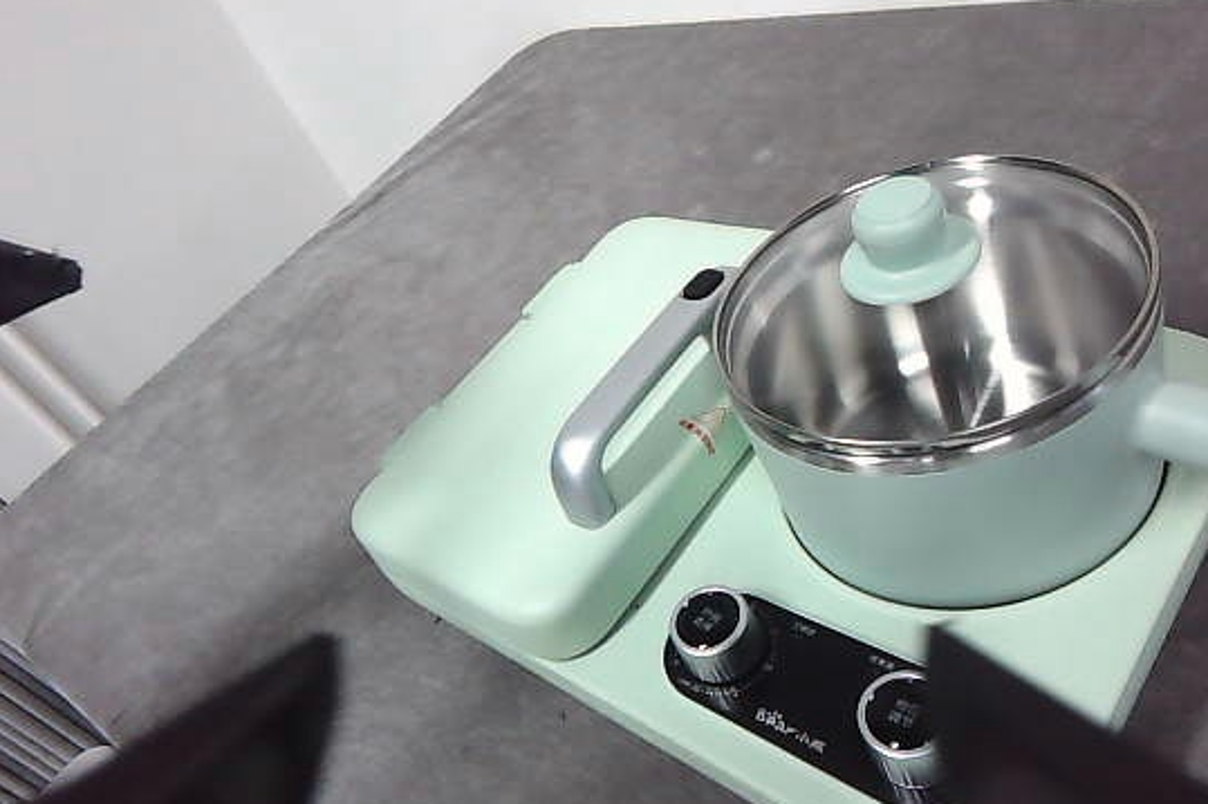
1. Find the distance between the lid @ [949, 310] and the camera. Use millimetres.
360 millimetres
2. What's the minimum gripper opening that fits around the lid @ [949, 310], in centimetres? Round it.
15 centimetres
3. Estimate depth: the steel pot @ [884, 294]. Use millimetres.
365 millimetres
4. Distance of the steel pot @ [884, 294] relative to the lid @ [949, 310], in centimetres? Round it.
2 centimetres
